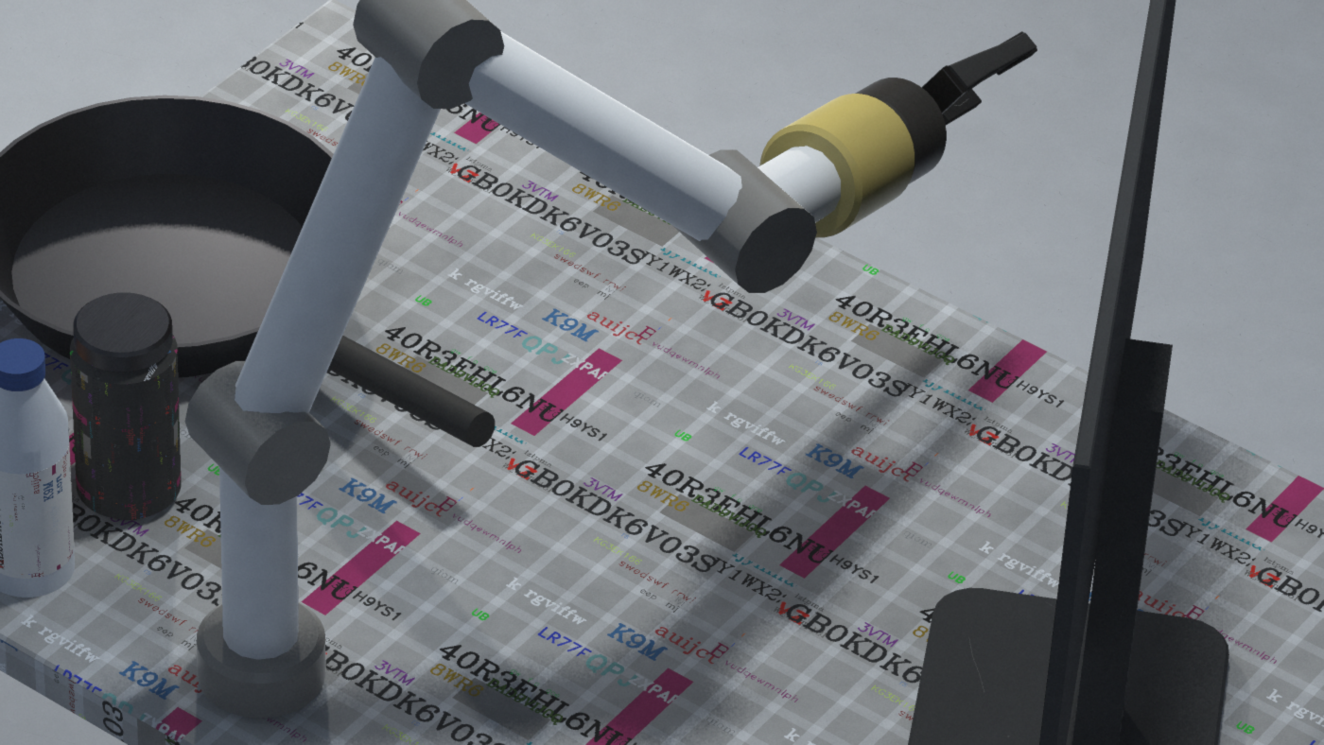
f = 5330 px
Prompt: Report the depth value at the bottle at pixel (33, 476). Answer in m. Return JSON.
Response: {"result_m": 2.98}

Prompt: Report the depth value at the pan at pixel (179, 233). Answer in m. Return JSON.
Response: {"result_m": 3.28}

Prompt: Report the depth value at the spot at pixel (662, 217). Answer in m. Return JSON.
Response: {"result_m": 2.84}

